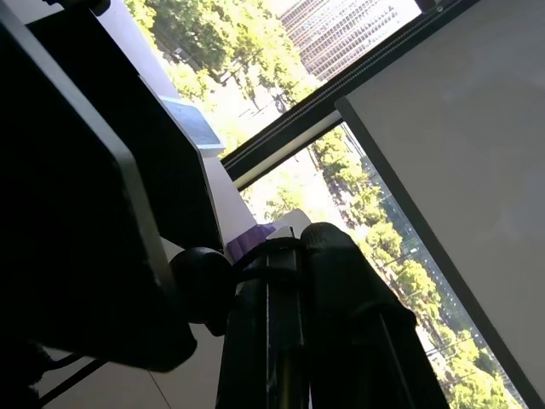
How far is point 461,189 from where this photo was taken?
0.626m

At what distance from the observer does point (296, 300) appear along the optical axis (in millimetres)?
66

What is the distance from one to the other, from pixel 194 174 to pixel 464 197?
63.6 centimetres

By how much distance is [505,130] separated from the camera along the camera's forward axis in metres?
0.609

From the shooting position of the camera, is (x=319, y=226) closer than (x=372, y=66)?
Yes

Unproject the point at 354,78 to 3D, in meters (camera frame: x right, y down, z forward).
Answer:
(0.204, -0.295, 0.789)

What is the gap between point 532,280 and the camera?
1.881 feet

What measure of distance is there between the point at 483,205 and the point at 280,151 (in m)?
0.486

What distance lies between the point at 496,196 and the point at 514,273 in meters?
0.137

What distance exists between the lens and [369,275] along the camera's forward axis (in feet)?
0.223

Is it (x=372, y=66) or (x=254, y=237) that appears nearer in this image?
(x=254, y=237)

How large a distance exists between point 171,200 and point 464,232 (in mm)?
633

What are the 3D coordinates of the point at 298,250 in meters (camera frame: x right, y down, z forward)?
(0.007, 0.011, 0.079)

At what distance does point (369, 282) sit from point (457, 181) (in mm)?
659

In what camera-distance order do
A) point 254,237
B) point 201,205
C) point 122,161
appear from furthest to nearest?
1. point 254,237
2. point 201,205
3. point 122,161

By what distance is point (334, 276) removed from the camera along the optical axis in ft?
0.220

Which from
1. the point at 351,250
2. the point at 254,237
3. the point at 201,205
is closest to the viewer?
the point at 351,250

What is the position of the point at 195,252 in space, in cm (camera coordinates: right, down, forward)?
(-1.8, 1.2, 8.2)

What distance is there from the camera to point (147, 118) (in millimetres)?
115

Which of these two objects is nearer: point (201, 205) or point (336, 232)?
point (336, 232)

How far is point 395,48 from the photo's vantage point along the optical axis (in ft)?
2.487

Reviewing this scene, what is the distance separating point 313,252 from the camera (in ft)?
0.250

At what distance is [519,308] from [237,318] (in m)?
0.689
